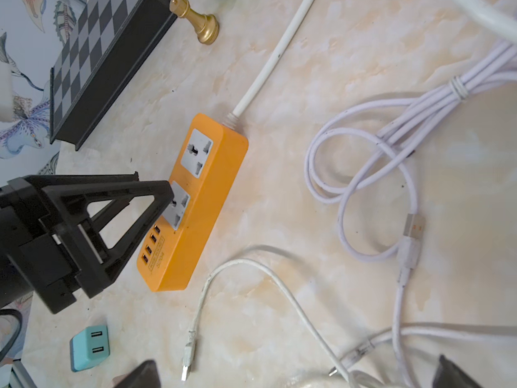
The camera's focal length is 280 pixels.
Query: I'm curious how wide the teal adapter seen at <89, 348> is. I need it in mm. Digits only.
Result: 46
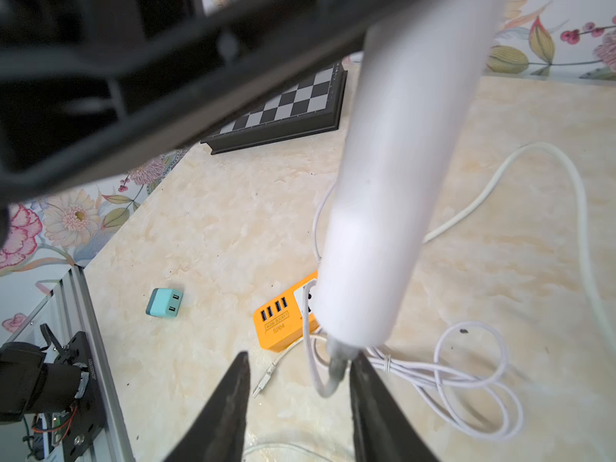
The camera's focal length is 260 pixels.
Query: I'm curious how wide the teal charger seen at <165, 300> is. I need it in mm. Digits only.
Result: 48
